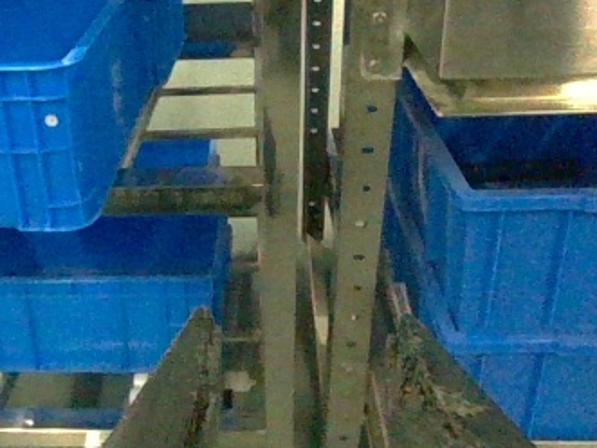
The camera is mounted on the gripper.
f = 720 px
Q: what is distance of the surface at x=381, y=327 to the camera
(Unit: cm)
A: 111.0 cm
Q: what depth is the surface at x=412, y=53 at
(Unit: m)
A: 0.726 m
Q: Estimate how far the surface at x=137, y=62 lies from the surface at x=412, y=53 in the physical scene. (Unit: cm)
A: 34.8 cm
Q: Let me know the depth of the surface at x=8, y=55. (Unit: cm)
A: 97.3 cm
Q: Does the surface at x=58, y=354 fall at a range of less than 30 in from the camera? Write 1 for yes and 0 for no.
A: 0
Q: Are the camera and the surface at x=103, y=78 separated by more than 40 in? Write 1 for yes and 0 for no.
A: 0
